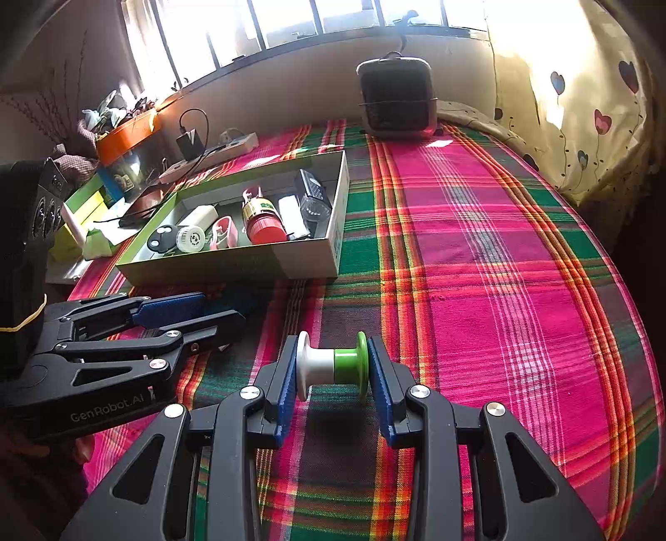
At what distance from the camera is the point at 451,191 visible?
0.223 m

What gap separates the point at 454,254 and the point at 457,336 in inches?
2.61

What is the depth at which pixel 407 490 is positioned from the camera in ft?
0.269

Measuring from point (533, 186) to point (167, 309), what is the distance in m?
0.364

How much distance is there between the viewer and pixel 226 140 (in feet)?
1.535

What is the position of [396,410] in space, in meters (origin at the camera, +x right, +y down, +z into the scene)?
(0.020, 0.041, 0.070)

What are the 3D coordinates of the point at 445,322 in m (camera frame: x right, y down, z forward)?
(0.066, 0.025, 0.136)

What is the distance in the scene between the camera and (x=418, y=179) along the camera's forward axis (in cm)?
24.6

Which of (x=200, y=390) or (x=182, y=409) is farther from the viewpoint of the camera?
(x=200, y=390)

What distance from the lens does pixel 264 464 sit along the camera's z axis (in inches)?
4.03

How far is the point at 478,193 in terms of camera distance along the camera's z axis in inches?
8.43

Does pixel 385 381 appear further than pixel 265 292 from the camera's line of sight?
No

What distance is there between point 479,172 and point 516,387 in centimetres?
24.0

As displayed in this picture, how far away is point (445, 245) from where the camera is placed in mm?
176

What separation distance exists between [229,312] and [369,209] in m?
0.151

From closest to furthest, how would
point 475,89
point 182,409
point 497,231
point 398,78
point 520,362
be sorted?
point 182,409 → point 520,362 → point 497,231 → point 398,78 → point 475,89

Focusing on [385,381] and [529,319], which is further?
[529,319]

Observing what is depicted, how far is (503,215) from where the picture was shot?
185 mm

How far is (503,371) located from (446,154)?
11.24 inches

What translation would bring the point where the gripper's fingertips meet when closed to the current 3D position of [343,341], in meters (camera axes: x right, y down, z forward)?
(0.006, -0.001, 0.014)

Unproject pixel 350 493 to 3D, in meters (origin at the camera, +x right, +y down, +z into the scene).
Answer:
(0.009, 0.098, 0.087)

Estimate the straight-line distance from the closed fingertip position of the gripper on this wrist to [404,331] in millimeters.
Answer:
42

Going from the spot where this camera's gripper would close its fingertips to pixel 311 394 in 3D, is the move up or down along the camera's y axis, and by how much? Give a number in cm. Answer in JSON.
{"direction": "down", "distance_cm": 2.4}

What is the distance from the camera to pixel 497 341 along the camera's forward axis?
0.392 ft

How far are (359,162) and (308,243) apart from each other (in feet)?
0.660

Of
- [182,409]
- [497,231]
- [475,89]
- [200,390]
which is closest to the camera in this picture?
[182,409]

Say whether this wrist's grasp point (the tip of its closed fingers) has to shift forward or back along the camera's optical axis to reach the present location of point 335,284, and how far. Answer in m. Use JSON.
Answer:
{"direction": "forward", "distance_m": 0.044}
